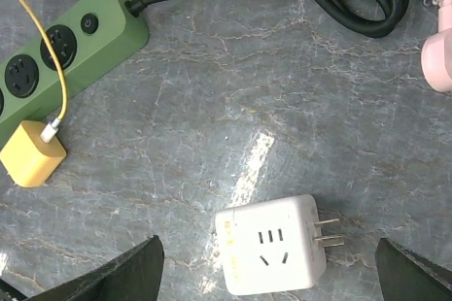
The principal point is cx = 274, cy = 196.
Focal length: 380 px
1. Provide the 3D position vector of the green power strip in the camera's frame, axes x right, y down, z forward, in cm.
(-12.9, -12.6, 29.4)
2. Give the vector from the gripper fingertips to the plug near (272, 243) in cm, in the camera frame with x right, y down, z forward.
(0.1, 0.8, 8.3)
